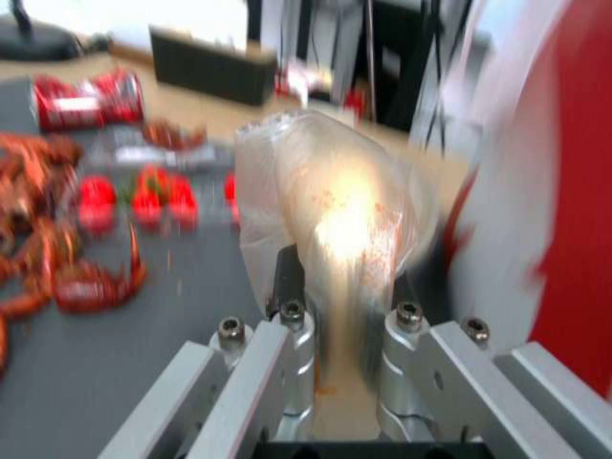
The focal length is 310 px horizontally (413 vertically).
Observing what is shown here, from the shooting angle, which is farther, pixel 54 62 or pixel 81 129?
pixel 54 62

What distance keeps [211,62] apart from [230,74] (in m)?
0.040

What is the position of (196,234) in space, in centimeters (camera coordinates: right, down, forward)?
(-12.4, 0.3, 34.5)

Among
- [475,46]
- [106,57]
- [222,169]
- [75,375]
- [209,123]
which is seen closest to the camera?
[75,375]

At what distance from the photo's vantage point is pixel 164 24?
2.166ft

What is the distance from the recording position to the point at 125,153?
0.416 metres

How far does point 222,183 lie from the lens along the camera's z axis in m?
0.410

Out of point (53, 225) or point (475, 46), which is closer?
point (53, 225)

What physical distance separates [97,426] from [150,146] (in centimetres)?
30.6

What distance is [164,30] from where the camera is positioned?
0.588 meters

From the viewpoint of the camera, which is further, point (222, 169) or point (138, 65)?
point (138, 65)

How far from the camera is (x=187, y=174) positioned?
412mm

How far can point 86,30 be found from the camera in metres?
0.755

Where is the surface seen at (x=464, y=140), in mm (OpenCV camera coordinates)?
(1299, -562, 2549)

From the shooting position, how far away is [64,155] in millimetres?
369

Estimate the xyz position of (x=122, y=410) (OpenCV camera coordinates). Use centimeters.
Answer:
(-13.0, 9.5, 21.6)

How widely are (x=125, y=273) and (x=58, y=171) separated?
6.35 inches

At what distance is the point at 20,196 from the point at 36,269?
0.075 meters

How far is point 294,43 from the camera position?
1.271 meters

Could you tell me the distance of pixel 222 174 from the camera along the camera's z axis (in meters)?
0.428

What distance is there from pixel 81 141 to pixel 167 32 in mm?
248

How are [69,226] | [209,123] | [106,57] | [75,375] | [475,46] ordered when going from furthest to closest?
[475,46] → [106,57] → [209,123] → [69,226] → [75,375]

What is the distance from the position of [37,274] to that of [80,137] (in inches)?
9.44
